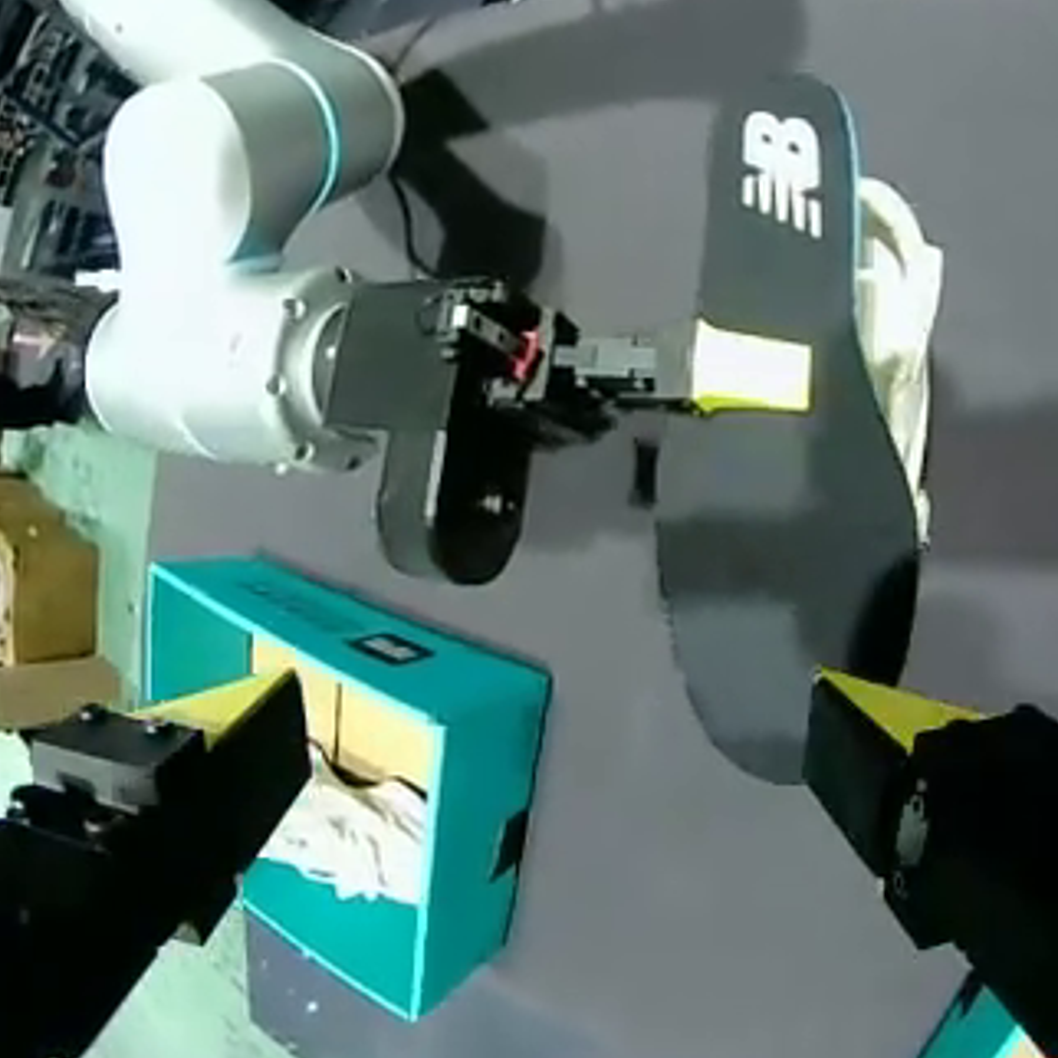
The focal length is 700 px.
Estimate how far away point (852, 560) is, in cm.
20.4
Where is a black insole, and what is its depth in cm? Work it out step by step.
Position in the image: (783, 510)
Edges: (668, 430), (885, 430)
Apparent size = 885 - 668 = 217 px
Real size ≈ 7.3 cm
Distance from the camera = focal length * real size / apparent size = 700 * 7.3 / 217 = 23.5 cm
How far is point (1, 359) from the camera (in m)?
2.78
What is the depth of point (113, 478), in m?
2.20
